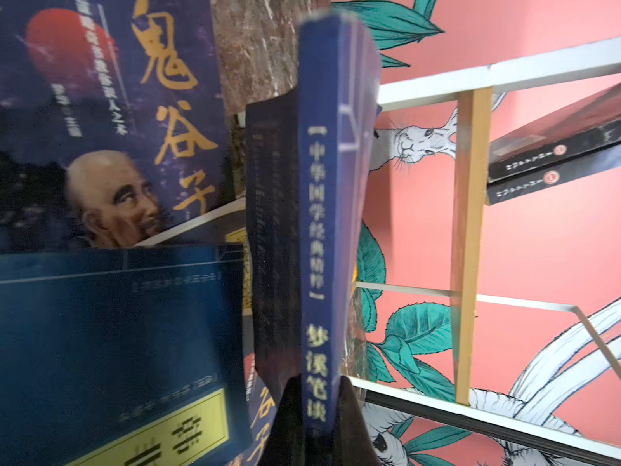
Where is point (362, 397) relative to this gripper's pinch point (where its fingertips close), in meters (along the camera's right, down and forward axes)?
(0.141, 0.363, 0.600)

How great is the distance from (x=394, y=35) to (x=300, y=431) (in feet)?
1.849

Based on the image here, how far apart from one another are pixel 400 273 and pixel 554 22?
47.2 cm

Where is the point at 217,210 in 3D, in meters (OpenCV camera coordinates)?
(-0.071, -0.015, 0.202)

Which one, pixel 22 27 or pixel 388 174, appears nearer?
pixel 22 27

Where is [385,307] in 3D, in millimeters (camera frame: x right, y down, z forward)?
(197, 184, 677)

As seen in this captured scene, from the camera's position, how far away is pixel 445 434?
670mm

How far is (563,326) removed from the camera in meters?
0.529

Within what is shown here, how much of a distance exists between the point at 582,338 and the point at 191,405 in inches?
29.22

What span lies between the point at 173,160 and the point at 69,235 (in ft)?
0.230

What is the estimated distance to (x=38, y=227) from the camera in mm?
119

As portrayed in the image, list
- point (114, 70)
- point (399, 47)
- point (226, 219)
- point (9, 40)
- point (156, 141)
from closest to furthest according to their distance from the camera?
point (9, 40)
point (114, 70)
point (156, 141)
point (226, 219)
point (399, 47)

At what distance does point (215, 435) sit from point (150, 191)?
0.147 metres

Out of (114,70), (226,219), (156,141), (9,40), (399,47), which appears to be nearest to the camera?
(9,40)

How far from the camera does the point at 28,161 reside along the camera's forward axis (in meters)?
0.117

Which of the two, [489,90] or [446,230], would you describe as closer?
[489,90]

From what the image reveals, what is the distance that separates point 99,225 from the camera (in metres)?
0.140

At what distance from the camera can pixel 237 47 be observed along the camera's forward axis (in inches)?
10.14

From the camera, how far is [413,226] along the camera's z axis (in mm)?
574

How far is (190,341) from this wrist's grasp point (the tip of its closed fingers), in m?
0.093

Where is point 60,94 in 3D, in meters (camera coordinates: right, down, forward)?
(-0.116, -0.060, 0.126)

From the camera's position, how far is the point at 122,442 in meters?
0.127

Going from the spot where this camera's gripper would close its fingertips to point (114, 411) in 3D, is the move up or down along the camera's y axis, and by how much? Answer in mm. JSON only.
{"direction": "down", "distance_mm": 27}

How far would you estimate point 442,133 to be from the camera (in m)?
0.492

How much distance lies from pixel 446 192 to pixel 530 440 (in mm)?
613

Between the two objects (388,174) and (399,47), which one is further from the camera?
(388,174)

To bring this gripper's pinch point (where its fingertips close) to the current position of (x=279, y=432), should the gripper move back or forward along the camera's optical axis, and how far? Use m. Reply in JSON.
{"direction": "back", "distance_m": 0.029}
